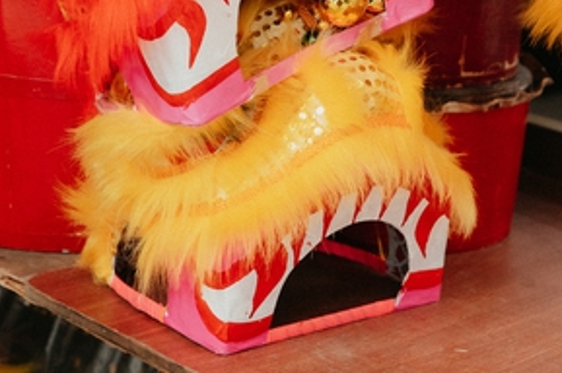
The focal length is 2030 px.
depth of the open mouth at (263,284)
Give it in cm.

131.0

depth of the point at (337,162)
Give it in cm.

128.8

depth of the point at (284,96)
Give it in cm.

131.3

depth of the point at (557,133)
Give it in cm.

170.6

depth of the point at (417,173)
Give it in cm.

133.1

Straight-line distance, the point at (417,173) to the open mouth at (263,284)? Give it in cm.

12.3

